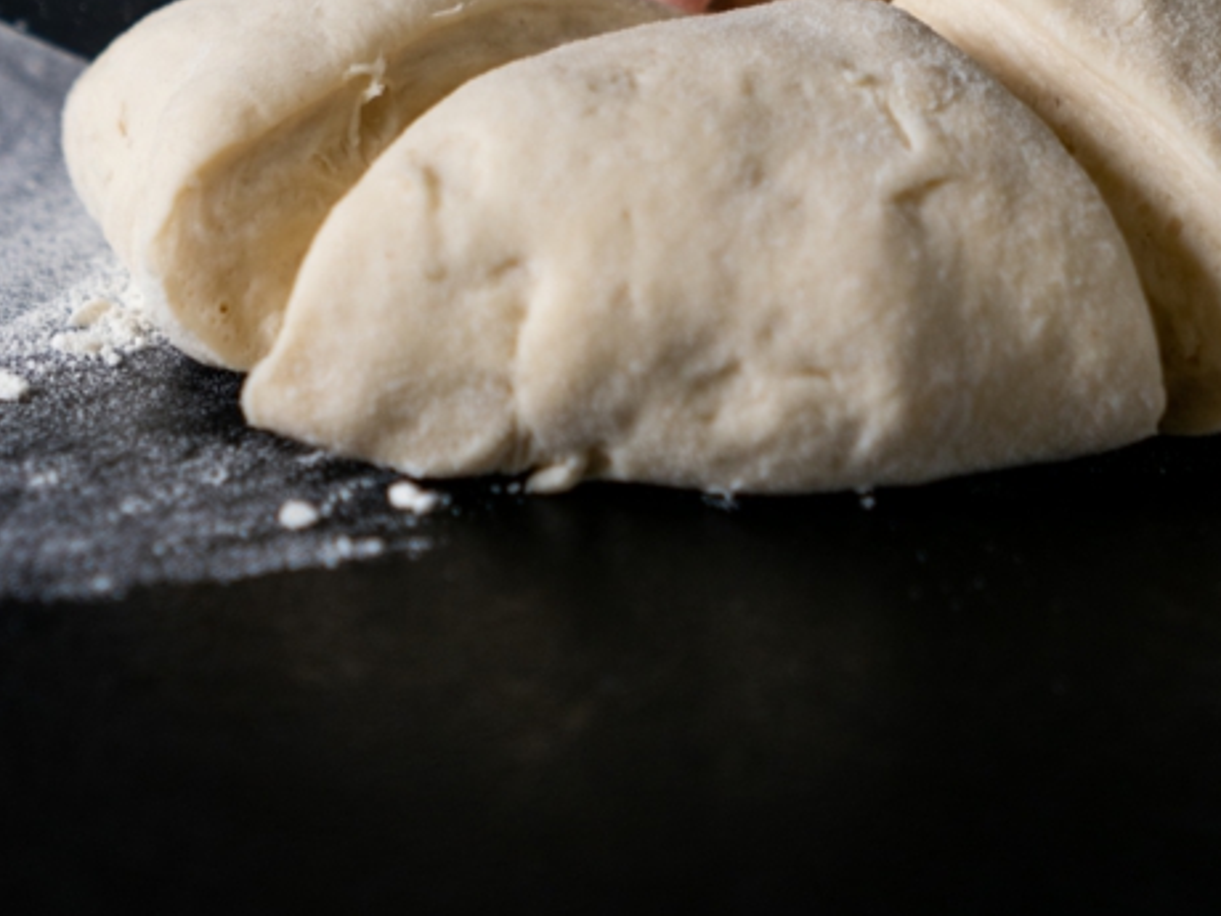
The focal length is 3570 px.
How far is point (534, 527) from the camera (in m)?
0.378
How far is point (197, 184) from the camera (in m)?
0.387
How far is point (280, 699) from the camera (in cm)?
35.4
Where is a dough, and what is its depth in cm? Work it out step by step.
Pixel: (720, 274)
Endpoints: (295, 293), (1121, 250)
Apparent size = sqrt((1121 - 295)**2 + (293 - 250)**2) = 827 px
Physical size ~ 8.8 cm
Distance from the camera = focal length * physical size / apparent size = 3570 * 8.8 / 827 = 38.0 cm
